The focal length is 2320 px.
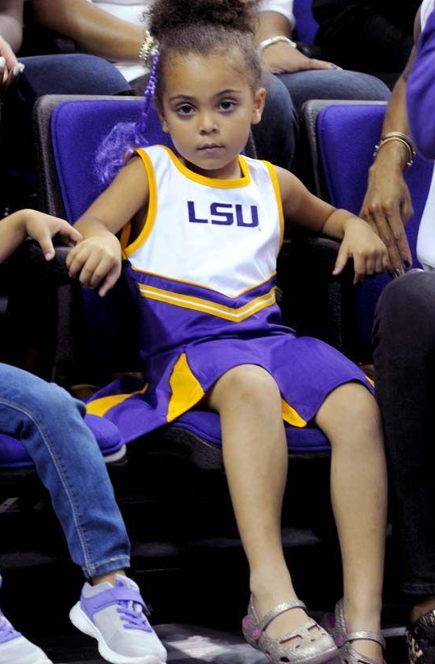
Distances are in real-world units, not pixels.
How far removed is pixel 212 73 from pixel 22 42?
1721 mm

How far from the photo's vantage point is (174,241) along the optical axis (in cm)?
402

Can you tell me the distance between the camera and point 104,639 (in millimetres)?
3203

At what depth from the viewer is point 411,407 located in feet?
11.1

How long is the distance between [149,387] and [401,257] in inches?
25.0

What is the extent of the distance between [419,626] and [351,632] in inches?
4.8

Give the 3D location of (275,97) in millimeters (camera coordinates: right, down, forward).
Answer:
(119, -480, 4741)

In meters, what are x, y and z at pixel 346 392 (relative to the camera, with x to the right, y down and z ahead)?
(0.20, 0.09, 3.60)

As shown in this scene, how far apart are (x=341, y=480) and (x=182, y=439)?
27 centimetres

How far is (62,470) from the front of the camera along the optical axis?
129 inches

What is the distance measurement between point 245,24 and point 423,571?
4.14 feet

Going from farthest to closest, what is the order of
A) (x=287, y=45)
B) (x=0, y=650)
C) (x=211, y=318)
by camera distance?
(x=287, y=45) > (x=211, y=318) > (x=0, y=650)

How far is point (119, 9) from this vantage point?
17.9 feet

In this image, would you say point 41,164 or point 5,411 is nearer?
point 5,411

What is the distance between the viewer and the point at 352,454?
348 cm

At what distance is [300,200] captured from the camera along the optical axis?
4322 mm

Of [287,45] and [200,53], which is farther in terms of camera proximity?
[287,45]

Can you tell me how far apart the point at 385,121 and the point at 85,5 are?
3.28 feet

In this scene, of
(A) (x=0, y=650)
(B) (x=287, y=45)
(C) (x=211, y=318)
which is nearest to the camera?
(A) (x=0, y=650)

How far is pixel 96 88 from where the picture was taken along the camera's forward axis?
4779 mm

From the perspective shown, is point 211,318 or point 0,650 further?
point 211,318

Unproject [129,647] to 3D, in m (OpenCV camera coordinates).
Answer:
(-0.12, 0.43, 3.16)

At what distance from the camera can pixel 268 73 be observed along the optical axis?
453cm
